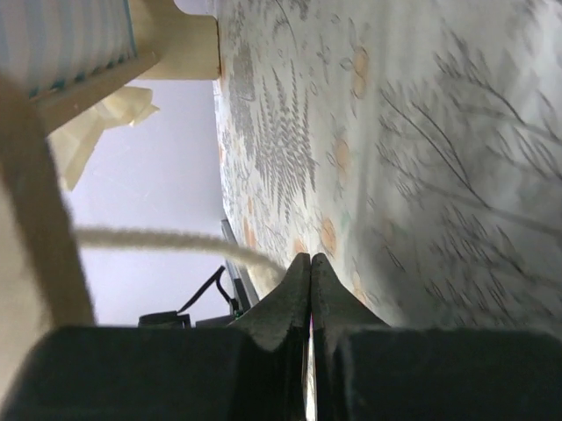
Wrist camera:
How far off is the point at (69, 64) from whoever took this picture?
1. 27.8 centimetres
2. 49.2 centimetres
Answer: 1. 27.8 centimetres
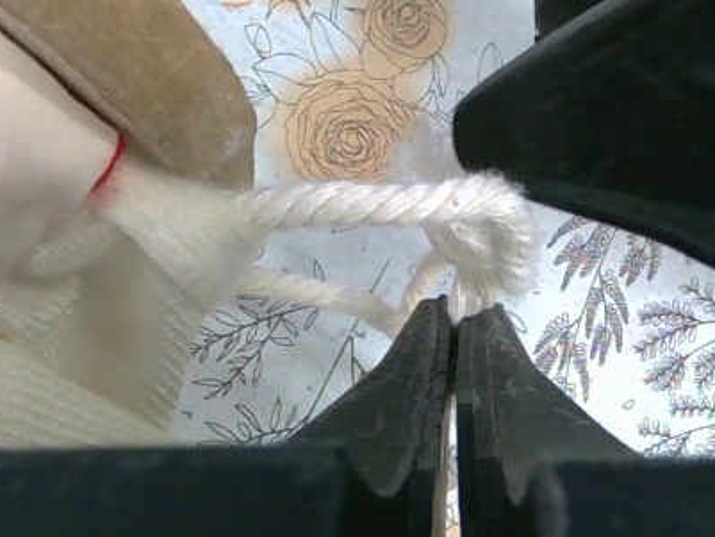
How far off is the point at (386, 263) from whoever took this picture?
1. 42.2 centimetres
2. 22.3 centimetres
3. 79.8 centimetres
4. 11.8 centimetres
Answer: 2. 22.3 centimetres
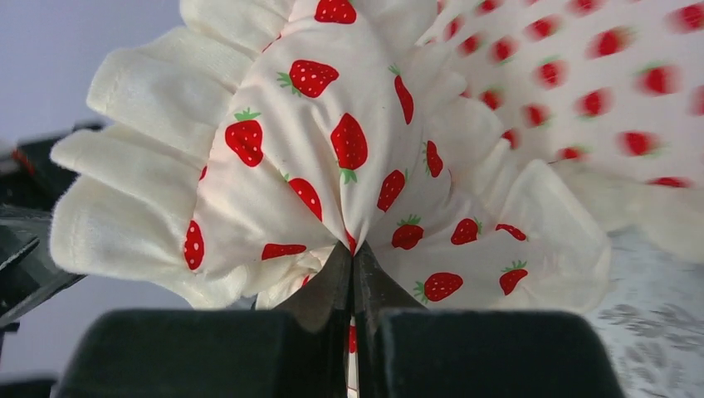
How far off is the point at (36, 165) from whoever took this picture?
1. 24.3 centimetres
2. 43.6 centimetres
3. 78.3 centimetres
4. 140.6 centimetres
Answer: 1. 24.3 centimetres
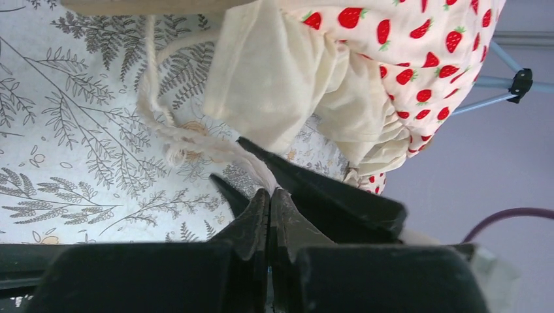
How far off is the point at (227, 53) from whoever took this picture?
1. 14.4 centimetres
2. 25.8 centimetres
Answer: 1. 14.4 centimetres
